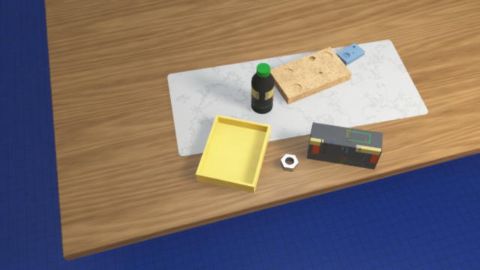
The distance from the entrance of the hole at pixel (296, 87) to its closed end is 0.4 cm.
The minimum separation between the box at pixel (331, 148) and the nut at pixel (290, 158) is 2.6 cm.
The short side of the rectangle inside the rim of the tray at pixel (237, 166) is 11.6 cm.
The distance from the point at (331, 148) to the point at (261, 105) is 19.4 cm.
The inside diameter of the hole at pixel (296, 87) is 2.6 cm.
